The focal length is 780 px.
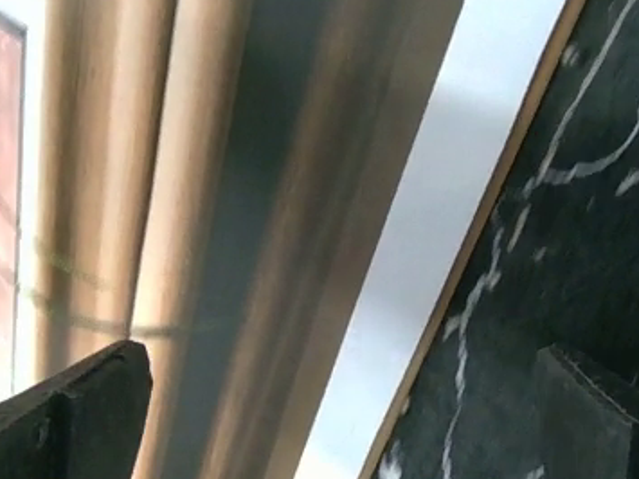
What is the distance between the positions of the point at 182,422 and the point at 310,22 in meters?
0.125

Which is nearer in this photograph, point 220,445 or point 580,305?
point 580,305

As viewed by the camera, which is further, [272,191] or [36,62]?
[36,62]

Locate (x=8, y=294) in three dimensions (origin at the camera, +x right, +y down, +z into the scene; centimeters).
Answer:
(-10.1, 1.8, 26.2)

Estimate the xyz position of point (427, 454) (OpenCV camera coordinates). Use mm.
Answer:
(25, 50, 178)

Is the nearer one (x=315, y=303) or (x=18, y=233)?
(x=315, y=303)

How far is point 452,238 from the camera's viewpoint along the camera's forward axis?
15.0cm

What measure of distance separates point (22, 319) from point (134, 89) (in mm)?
109

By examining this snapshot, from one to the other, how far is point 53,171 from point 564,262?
0.479 ft

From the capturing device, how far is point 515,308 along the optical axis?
151 mm

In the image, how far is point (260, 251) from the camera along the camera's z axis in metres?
0.183

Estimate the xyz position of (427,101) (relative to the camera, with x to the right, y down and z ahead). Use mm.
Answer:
(20, -25, 144)

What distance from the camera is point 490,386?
0.161 meters

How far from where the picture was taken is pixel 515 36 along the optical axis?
12.9cm

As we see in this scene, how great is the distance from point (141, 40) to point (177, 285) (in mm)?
62

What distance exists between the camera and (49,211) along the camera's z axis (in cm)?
23.1

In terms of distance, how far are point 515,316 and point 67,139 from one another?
0.424 feet

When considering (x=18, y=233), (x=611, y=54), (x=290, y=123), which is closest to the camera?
(x=611, y=54)

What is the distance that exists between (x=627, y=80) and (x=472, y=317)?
0.187ft

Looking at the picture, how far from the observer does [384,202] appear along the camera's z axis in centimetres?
15.7

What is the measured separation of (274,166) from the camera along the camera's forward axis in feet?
0.563

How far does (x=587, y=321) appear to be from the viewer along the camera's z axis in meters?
0.143

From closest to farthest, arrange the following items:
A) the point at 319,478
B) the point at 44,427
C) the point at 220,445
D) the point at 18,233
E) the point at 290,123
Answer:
the point at 44,427 → the point at 290,123 → the point at 319,478 → the point at 220,445 → the point at 18,233
